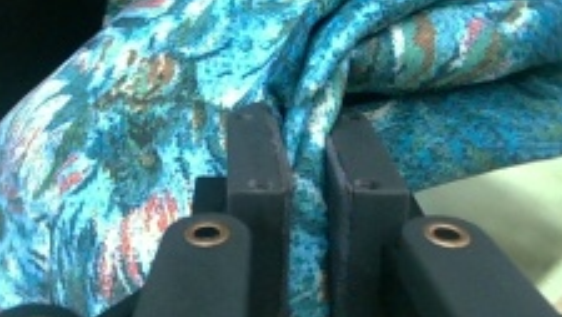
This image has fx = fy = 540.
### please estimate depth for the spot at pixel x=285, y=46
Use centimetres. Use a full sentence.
From where the picture was taken, the spot at pixel x=285, y=46 is about 9.9 centimetres away.

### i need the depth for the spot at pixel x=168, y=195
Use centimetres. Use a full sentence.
The distance between the lens and the spot at pixel x=168, y=195 is 10.3 centimetres.

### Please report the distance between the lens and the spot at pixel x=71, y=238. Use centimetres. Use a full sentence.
Looking through the camera, the spot at pixel x=71, y=238 is about 11.8 centimetres away.

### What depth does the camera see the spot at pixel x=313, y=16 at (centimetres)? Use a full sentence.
The camera sees the spot at pixel x=313, y=16 at a depth of 9.8 centimetres.

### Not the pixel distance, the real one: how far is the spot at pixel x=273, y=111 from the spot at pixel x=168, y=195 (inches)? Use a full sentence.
As the crow flies, the spot at pixel x=273, y=111 to the spot at pixel x=168, y=195 is 1.0 inches.

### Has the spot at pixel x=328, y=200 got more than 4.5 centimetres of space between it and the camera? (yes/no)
Yes.

